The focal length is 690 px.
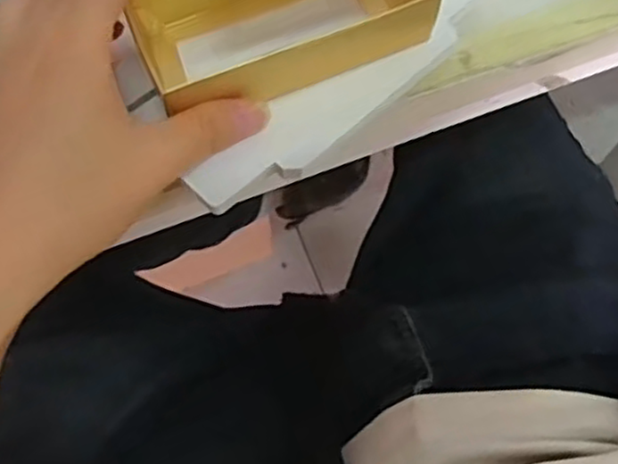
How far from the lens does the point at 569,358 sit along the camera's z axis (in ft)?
1.24

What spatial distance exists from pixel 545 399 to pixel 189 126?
23.3cm

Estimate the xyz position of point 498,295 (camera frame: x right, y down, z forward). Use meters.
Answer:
(0.113, 0.036, 0.412)

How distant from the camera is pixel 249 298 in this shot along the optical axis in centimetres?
101.6

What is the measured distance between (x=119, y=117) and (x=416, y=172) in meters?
0.33

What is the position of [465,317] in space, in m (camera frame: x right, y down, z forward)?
(0.091, 0.047, 0.404)

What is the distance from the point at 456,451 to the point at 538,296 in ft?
0.40

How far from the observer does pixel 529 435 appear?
1.113ft

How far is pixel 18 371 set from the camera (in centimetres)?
40.8

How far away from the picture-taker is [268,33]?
314 mm

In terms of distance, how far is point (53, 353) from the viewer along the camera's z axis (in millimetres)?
419

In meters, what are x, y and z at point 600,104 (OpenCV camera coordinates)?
(0.509, -0.222, 1.148)

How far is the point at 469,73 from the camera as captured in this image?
0.29m

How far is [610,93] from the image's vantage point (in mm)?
1129

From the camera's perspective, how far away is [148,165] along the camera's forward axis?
229 millimetres

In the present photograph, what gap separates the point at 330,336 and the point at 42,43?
0.27 metres

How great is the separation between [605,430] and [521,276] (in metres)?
0.11
